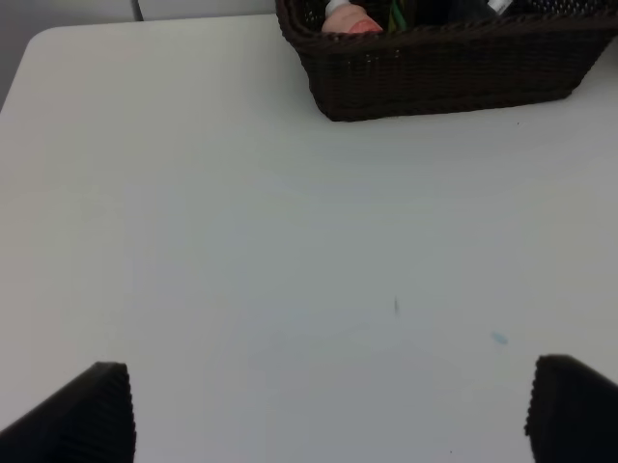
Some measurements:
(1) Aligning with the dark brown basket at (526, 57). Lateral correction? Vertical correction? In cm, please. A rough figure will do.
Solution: Right 16 centimeters; up 2 centimeters
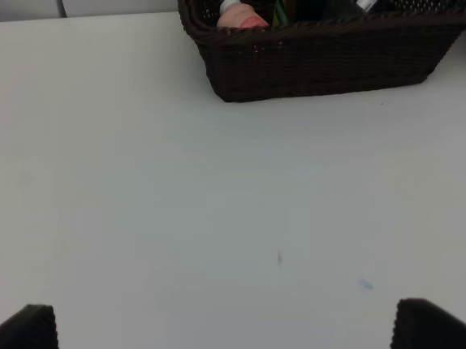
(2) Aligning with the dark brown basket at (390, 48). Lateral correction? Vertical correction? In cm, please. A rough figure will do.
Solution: Right 17 centimeters; up 2 centimeters
